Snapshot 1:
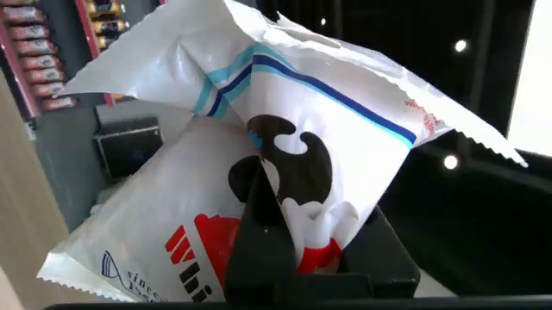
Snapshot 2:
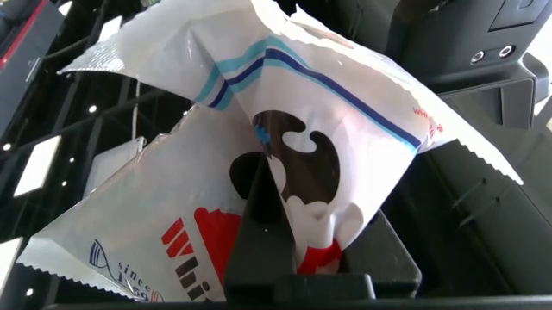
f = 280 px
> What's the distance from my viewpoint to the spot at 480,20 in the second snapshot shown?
About 6.2 inches
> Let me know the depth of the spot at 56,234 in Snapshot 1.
About 13.1 inches
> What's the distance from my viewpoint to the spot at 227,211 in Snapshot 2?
About 4.4 inches
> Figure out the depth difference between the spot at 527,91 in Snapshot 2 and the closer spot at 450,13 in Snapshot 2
About 1.8 inches
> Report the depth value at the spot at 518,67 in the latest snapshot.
About 7.4 inches
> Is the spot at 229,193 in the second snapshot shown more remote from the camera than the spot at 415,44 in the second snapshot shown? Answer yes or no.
No
